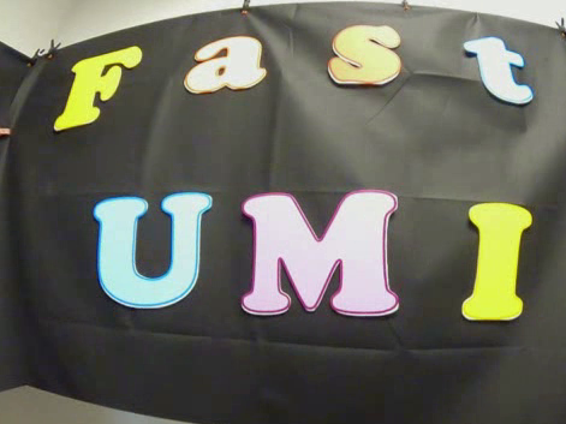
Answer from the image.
Has pixel (332, 393) got more than 100 cm of space between it and the camera?
No

What's the z-distance of pixel (500, 91) from the camera? (Unit: centimeters)
Around 85.2 cm

quick q: pixel (75, 186) under 40 cm from the cam?
No

Along the viewing direction, how far away is pixel (483, 248)? (Unit: centimeters)
Around 77.5 cm

Depth of pixel (477, 81) from the viewer? (Unit: centimeters)
Around 87.1 cm

From this vantage point, how far off is pixel (94, 399)? (Unit: centimeters)
Around 85.5 cm

